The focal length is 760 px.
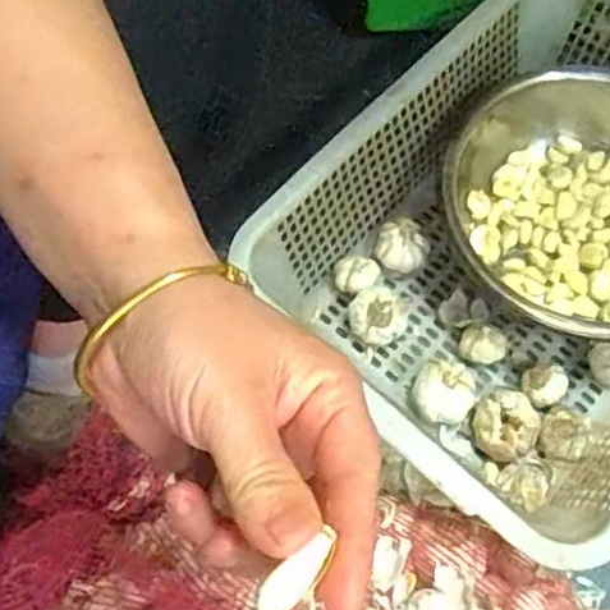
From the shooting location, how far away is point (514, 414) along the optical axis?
25.81 inches

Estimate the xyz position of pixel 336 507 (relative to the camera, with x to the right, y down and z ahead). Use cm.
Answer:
(1.0, 6.2, 23.9)

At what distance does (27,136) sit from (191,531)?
155mm

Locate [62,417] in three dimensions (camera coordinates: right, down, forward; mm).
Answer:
(-203, 94, 659)

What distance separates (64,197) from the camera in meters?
0.281

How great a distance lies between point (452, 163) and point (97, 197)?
453 mm

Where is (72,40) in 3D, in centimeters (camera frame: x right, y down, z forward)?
(-9.0, -10.2, 29.6)

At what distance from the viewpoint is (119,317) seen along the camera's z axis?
267mm

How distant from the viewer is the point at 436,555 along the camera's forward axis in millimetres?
572

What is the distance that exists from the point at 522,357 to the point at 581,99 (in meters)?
0.278

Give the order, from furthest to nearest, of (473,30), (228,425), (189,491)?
(473,30)
(189,491)
(228,425)

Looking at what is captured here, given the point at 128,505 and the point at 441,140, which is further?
the point at 441,140

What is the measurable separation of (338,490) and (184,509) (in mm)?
59

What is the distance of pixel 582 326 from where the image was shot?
2.043 feet

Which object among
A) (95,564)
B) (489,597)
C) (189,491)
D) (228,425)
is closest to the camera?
(228,425)

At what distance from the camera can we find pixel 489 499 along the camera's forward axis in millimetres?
544

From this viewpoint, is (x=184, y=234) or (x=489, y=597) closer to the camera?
(x=184, y=234)

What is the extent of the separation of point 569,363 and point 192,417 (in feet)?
1.764

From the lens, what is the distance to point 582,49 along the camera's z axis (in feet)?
2.512

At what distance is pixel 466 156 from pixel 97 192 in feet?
1.874

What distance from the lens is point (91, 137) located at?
0.287 m

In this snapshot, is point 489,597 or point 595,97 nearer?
point 489,597

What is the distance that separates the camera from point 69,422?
25.95 inches
